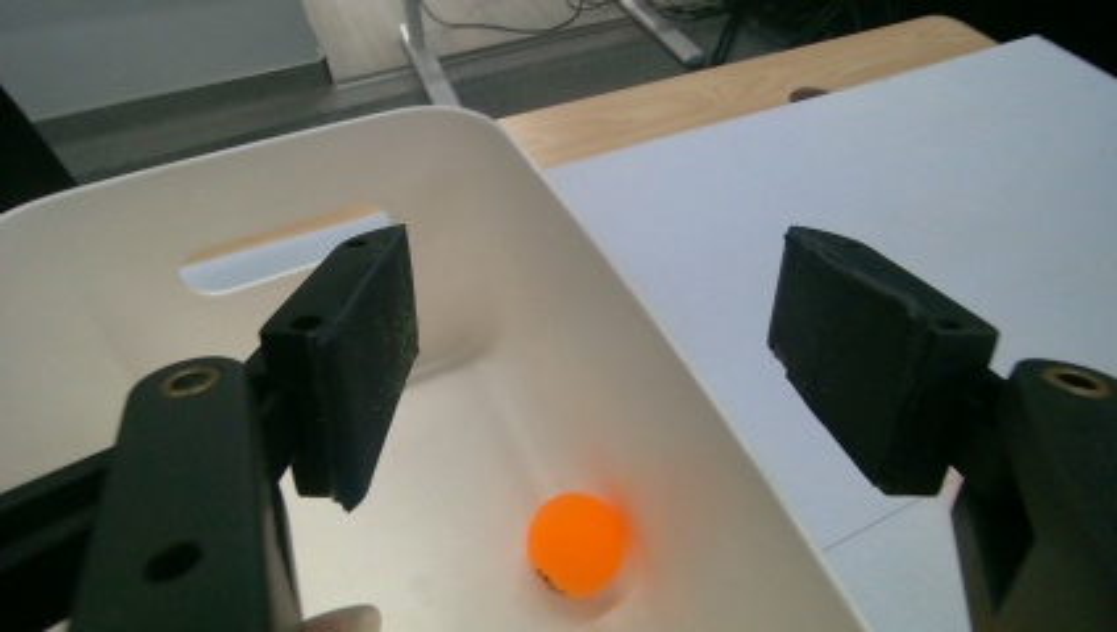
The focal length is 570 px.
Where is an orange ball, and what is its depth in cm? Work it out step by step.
Position in the image: (575, 543)
Opposite edges: (556, 591), (596, 499)
Apparent size = sqrt((596 - 556)^2 + (591 - 499)^2) = 100 px
Actual size ≈ 4.0 cm
Distance from the camera = focal length * actual size / apparent size = 570 * 4.0 / 100 = 22.8 cm
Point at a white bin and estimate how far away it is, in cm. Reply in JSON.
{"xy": [119, 283], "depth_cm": 21.0}
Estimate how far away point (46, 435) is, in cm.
20.8
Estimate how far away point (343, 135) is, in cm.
21.3
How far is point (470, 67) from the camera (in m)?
1.809
